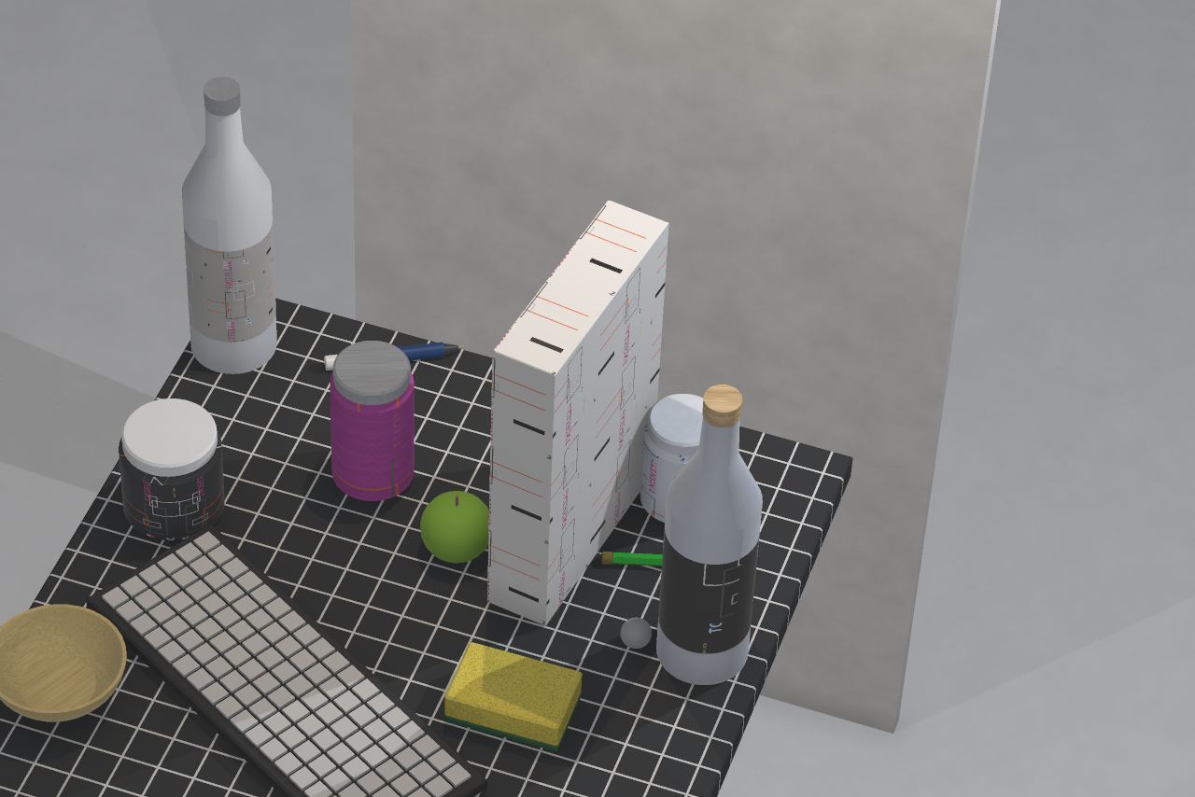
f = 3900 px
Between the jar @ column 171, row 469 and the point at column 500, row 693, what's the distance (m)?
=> 0.34
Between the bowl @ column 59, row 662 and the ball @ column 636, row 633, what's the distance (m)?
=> 0.47
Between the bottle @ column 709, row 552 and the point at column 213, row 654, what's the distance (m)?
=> 0.42
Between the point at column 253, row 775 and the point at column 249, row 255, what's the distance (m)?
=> 0.47
